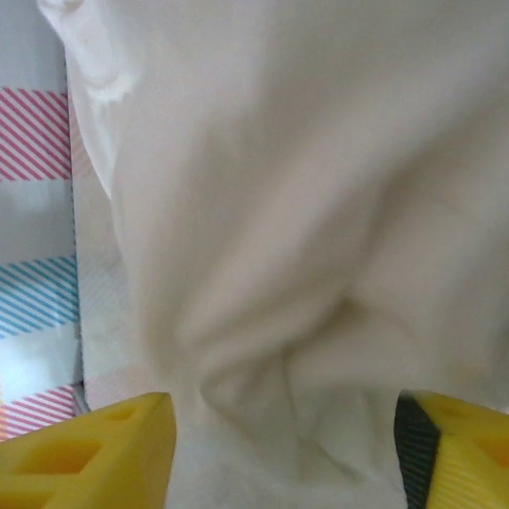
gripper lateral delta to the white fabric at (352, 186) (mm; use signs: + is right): +22
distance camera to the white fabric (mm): 132
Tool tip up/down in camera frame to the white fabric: up
